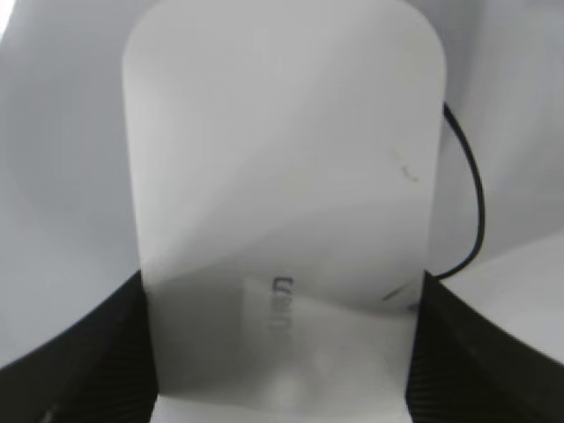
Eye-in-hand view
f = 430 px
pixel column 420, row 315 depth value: 94 mm
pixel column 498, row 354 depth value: 74 mm
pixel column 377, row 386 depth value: 99 mm
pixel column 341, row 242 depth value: 90 mm
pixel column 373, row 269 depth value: 92 mm
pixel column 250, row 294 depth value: 94 mm
